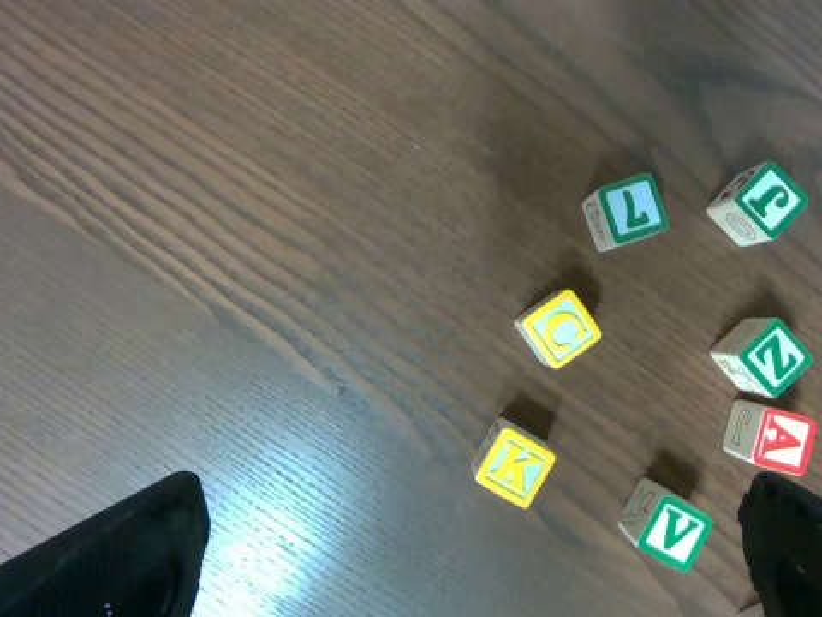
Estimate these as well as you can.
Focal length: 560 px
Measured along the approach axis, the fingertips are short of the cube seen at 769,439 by 15.2 cm.
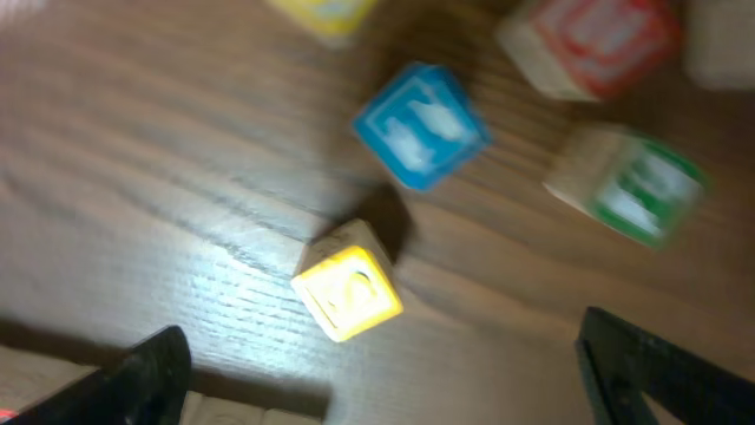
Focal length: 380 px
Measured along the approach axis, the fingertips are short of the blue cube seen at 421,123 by 5.0 cm.
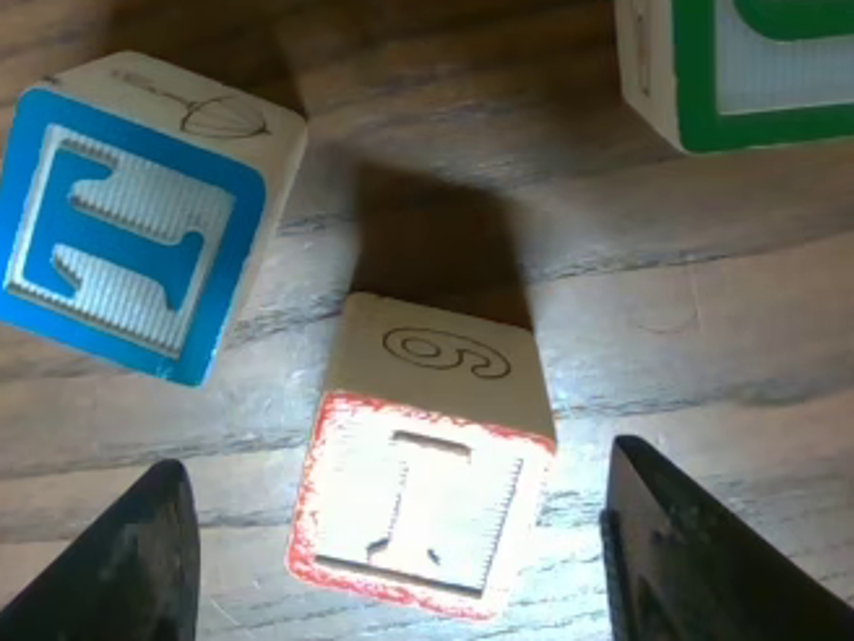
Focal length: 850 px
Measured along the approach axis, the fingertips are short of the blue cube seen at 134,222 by 1.6 cm.
